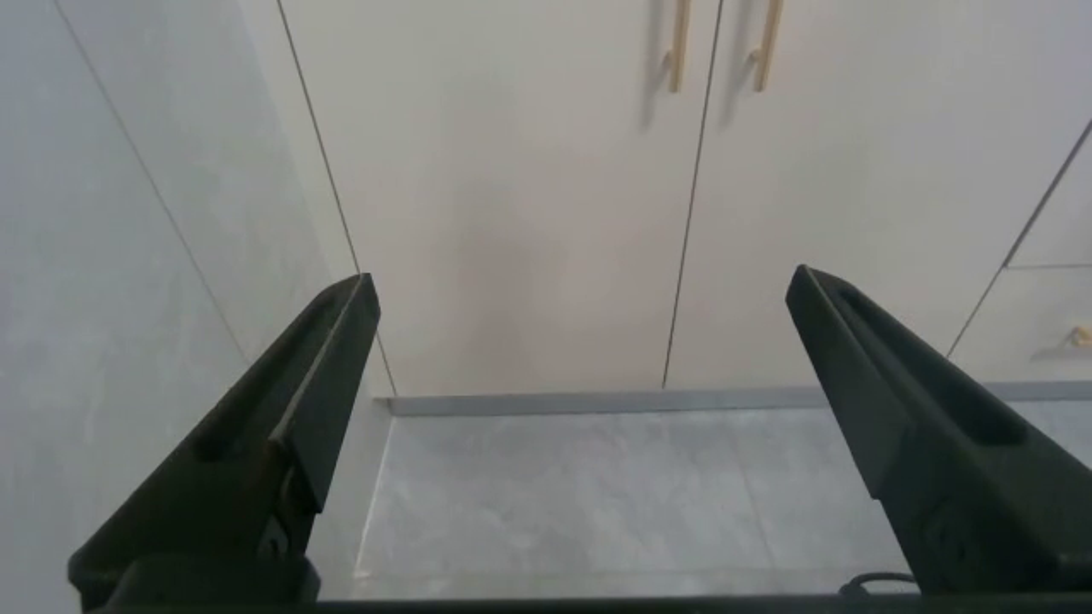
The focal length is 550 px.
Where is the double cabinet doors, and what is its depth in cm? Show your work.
Location: (717, 188)
Endpoints: (340, 197), (1038, 197)
Span in pixels = 1038 − 340 = 698 px
Real span ≈ 84.1 cm
Depth = focal length × real span ÷ span in pixels = 550 × 84.1 ÷ 698 = 66.3 cm
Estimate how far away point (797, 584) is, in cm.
73.3
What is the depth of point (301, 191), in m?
0.619
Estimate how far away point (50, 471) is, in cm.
30.2
